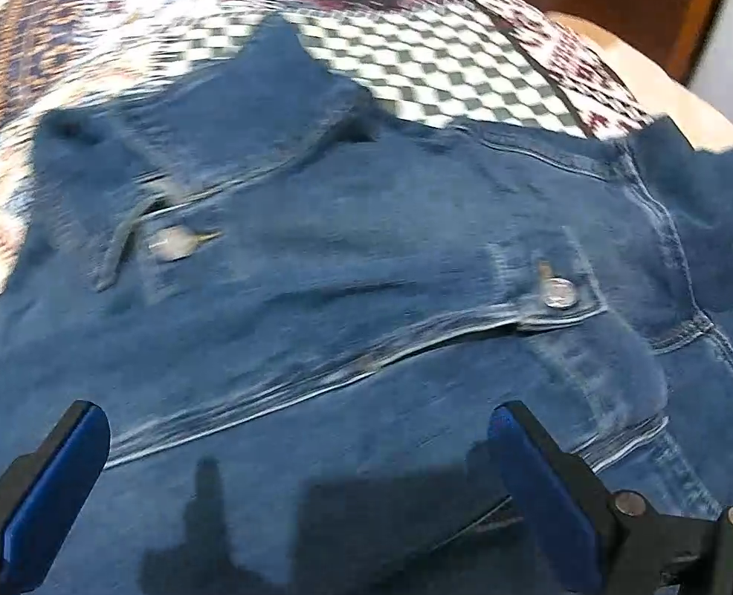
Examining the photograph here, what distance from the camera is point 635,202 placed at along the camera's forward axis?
0.23 m

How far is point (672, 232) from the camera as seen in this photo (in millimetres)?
211

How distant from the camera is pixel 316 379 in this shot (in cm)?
19.6

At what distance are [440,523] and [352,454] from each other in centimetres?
4.7

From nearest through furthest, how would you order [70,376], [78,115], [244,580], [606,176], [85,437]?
[85,437], [244,580], [70,376], [78,115], [606,176]

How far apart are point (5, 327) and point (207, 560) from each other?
180 mm

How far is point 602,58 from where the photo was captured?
12.31 inches

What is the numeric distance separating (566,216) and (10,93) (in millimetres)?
508

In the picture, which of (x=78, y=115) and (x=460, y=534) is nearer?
(x=460, y=534)

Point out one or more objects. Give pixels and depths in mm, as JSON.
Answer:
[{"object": "patterned quilt", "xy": [164, 21], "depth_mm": 299}, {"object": "blue denim jacket", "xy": [372, 304], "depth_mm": 210}]

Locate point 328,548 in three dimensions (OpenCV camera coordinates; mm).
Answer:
(-12, 101, 164)

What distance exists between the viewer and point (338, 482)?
178mm

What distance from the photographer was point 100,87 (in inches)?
10.28

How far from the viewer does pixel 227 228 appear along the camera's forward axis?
215mm

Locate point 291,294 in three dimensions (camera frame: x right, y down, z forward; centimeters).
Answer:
(-3.4, -0.1, 20.9)

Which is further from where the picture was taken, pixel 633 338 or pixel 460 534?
pixel 633 338

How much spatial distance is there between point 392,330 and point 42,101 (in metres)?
0.33

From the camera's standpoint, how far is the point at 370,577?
0.16 metres
